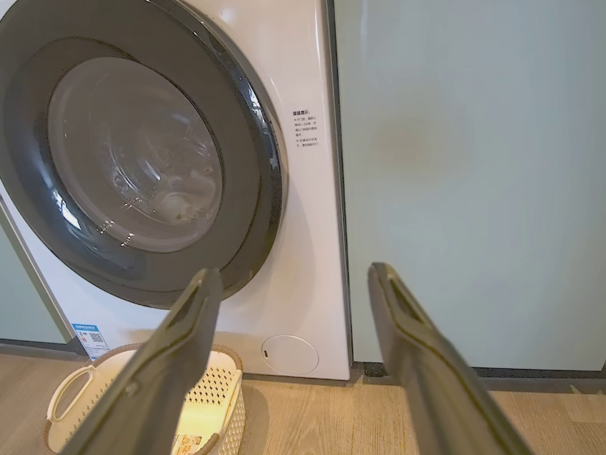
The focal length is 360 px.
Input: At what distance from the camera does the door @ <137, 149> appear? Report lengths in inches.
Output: 22.1
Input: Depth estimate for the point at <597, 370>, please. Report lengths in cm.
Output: 61.0
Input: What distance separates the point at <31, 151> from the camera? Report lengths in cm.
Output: 57.2
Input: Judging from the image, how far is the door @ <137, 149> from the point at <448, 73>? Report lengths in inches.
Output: 18.1
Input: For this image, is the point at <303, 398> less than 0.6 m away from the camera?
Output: no
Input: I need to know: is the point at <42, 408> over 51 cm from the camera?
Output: yes
